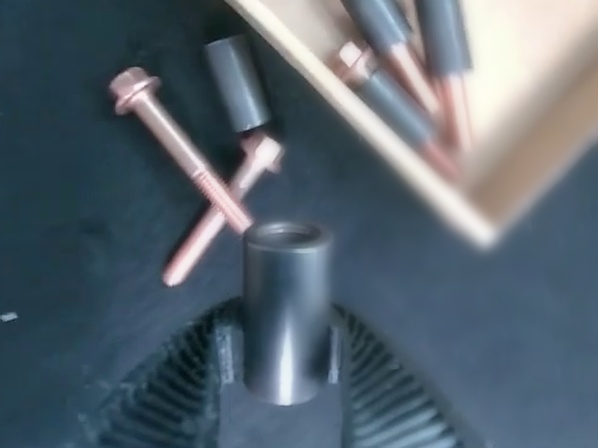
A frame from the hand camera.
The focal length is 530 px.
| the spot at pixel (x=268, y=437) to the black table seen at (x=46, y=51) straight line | 20.7 centimeters |
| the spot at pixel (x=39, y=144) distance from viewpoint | 23.0 centimeters |
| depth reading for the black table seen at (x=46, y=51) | 22.4 centimeters |
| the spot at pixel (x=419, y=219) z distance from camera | 26.2 centimeters |
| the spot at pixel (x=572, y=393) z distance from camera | 29.4 centimeters |
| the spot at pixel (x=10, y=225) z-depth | 23.5 centimeters |
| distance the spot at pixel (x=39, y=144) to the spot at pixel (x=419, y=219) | 17.6 centimeters |
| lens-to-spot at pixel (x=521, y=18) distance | 23.8 centimeters |
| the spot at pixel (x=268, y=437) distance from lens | 27.3 centimeters |
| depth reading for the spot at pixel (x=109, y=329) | 25.0 centimeters |
